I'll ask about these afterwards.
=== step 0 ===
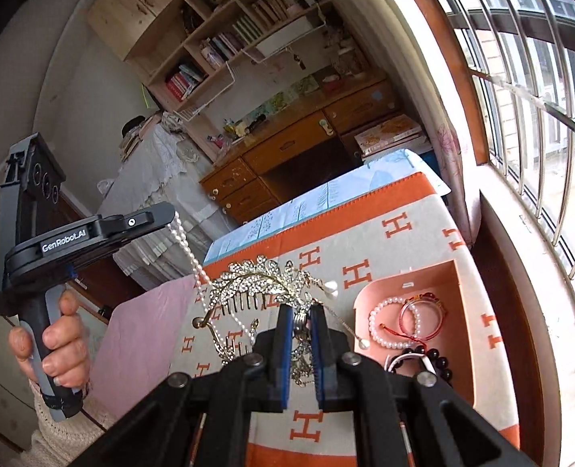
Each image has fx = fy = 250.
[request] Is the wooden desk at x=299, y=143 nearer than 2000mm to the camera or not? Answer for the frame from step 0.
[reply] yep
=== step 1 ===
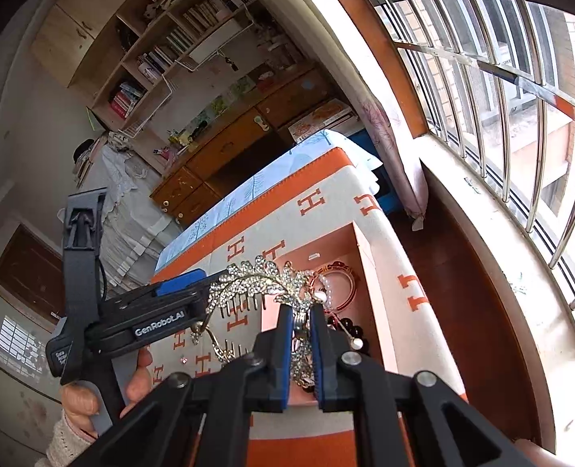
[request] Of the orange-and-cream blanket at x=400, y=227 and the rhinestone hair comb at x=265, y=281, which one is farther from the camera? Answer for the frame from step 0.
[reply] The orange-and-cream blanket.
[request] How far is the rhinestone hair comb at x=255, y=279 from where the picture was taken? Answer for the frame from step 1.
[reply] About 139mm from the camera.
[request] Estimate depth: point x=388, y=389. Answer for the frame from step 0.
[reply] 58mm or so.
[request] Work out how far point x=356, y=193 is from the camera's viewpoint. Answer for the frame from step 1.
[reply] It's roughly 355mm from the lens.
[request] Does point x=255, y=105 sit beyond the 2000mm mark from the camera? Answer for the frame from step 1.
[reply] nope
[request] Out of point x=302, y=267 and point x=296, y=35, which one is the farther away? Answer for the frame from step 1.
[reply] Point x=296, y=35 is the more distant one.
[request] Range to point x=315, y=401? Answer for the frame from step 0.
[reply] It's roughly 266mm from the lens.
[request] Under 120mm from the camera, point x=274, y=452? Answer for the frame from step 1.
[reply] nope
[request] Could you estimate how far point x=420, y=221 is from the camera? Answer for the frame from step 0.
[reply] Point x=420, y=221 sits about 356mm away.
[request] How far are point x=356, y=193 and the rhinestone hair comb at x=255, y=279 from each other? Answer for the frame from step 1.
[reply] They're about 263mm apart.
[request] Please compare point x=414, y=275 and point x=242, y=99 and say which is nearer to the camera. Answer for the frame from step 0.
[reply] Pretty sure it's point x=414, y=275.
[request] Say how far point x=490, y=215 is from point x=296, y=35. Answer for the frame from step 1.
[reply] 1087mm
